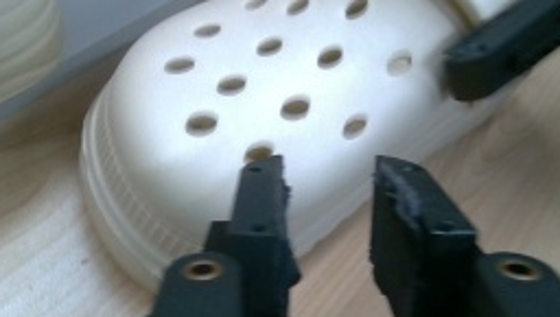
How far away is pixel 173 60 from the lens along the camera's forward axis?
15.6 centimetres

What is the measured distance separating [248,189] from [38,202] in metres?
0.118

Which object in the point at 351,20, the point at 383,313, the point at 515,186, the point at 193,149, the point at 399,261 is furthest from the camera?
the point at 515,186

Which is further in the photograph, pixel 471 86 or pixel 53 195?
pixel 53 195

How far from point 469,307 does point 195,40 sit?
12.3 cm

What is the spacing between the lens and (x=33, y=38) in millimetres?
160

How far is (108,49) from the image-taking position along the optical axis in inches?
8.59

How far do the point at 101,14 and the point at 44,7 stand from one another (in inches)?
2.36

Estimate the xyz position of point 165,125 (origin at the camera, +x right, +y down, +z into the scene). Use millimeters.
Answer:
(-34, -10, 142)

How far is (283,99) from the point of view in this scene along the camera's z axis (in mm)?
154

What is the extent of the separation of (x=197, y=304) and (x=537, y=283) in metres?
0.049

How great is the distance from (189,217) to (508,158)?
0.709ft

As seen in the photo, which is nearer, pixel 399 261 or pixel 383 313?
pixel 399 261

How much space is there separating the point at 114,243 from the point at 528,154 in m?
0.243

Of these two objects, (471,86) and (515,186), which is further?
(515,186)

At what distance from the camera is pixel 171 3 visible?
24.0 cm

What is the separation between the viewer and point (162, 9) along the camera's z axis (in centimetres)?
23.6

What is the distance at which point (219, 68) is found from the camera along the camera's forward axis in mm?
157

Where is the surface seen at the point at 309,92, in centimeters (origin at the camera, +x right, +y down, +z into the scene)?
(1.0, -2.1, 15.6)

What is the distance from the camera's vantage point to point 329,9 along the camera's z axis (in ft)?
0.556

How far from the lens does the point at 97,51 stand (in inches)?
8.38

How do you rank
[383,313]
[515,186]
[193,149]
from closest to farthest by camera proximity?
[193,149] < [383,313] < [515,186]

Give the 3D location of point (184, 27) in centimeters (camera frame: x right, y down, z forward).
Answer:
(-3.3, -4.5, 16.6)
